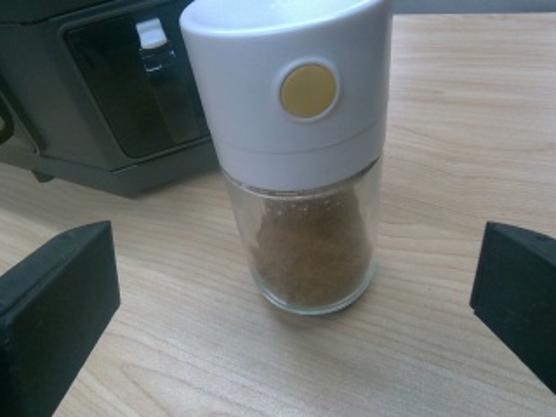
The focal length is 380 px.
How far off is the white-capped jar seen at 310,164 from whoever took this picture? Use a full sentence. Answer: The camera depth at the white-capped jar seen at 310,164 is 10.7 cm.
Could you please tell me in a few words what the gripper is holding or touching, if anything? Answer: Nothing; its jaws are open.
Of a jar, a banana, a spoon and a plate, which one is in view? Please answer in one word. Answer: Jar
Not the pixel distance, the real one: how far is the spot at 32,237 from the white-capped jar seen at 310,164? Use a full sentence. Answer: The distance from the spot at 32,237 to the white-capped jar seen at 310,164 is 21.5 cm.
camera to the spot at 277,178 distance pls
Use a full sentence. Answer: In this image, the depth of the spot at 277,178 is roughly 11.1 cm.
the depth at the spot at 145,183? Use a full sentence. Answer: The z-distance from the camera to the spot at 145,183 is 24.3 cm.
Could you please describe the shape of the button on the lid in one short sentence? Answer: The button is round.
